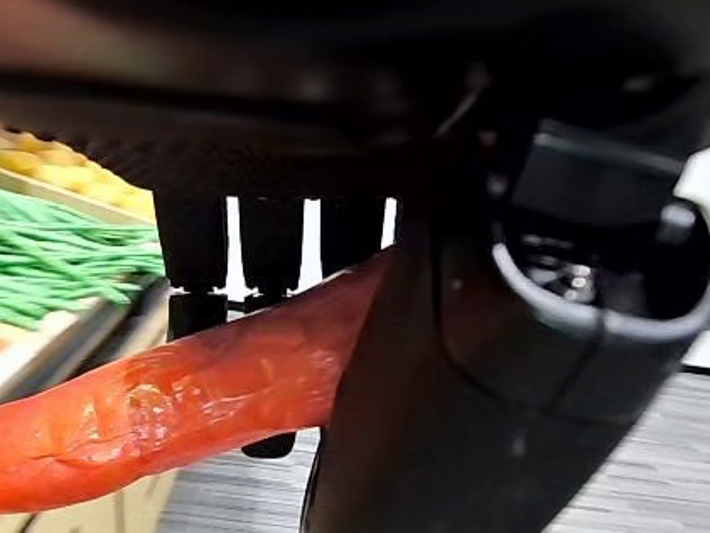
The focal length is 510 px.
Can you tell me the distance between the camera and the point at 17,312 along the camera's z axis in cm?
37.3

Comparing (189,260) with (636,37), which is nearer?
(636,37)

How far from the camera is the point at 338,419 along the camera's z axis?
0.270 ft

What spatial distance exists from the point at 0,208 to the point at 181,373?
56.4 centimetres

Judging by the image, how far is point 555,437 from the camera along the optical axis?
6.5 cm

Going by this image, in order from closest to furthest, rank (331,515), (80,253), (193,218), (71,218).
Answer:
(331,515), (193,218), (80,253), (71,218)

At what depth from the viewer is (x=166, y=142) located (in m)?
0.063

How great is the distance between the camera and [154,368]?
0.101 meters

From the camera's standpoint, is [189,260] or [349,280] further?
[189,260]

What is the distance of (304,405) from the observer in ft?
0.321

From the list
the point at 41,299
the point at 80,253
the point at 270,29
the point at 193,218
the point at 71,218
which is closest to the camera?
the point at 270,29

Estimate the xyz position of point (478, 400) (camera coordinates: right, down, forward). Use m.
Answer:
(0.015, 0.017, 0.064)

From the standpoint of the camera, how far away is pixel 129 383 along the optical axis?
0.328ft

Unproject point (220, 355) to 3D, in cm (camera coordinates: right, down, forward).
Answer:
(-2.7, 1.8, 10.0)

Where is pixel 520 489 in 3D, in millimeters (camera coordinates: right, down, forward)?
(23, 31, 70)

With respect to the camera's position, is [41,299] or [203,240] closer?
[203,240]

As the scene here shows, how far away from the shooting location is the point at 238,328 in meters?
0.103

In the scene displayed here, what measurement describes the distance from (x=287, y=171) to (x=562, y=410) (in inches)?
1.91

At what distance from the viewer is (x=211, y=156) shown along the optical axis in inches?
2.78

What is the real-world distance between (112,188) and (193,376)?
2.489ft

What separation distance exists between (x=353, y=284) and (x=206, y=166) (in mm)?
39

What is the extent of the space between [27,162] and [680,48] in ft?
2.889
